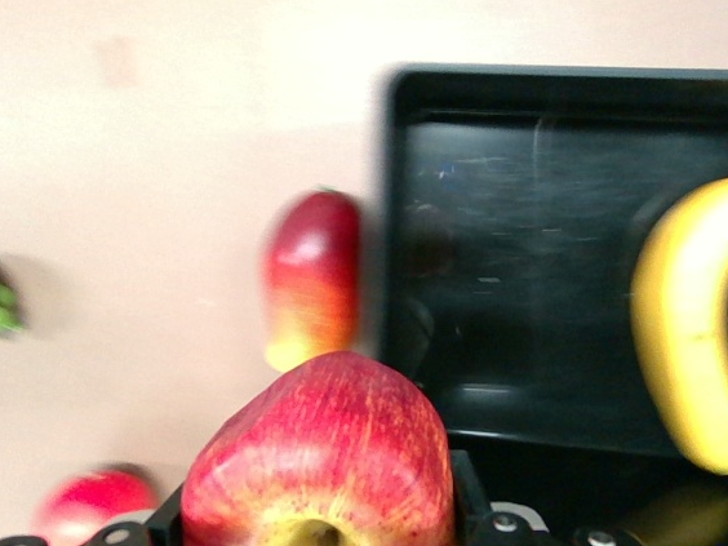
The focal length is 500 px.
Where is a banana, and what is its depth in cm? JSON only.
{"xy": [696, 245], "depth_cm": 27.4}
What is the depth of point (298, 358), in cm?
30.7
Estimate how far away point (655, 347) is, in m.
0.303
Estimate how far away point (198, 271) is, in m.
0.357
